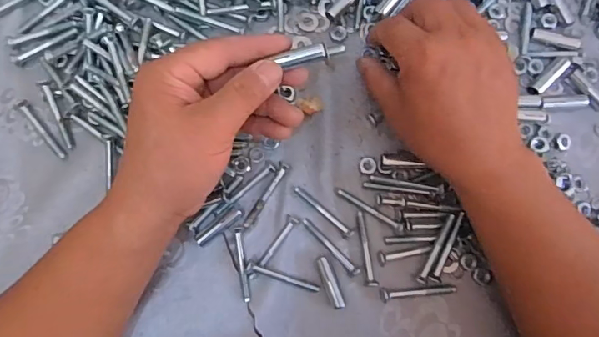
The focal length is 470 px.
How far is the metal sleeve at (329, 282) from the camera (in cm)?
34.6
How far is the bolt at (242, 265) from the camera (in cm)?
34.7
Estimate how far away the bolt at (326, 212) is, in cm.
35.6
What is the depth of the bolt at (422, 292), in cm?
34.7
